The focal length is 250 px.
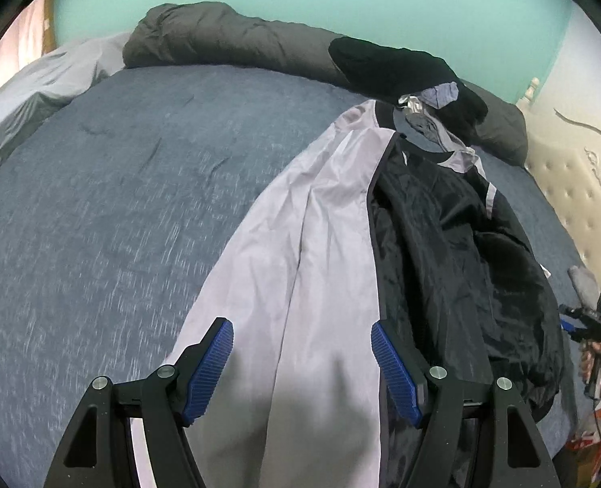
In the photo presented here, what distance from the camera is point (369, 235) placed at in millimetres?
287

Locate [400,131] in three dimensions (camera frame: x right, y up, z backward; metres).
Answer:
(0.293, 0.333, -0.631)

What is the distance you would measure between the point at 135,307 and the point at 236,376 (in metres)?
0.116

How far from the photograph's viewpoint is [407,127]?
2.208ft

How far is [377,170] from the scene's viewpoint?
1.086 feet

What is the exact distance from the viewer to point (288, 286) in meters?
0.228

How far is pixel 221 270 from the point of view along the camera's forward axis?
0.709 ft

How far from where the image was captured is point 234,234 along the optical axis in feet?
0.800

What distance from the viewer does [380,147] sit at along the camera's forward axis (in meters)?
0.332

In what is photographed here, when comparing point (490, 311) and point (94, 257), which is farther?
point (490, 311)

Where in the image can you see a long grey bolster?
[228,36]

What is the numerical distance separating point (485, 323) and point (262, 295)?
0.304 meters

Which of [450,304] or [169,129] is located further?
[169,129]

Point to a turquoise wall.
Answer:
[300,0]

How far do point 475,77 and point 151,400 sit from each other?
5.133 ft

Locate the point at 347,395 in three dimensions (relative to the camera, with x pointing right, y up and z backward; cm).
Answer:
(3.7, -11.8, -16.4)

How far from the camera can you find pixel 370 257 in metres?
0.266

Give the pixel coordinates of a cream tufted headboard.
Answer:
[583,190]

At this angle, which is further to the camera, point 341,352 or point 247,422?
point 341,352

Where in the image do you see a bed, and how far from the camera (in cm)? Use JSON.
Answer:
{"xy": [98, 221], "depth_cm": 22.7}

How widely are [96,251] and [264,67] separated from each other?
78.9 centimetres
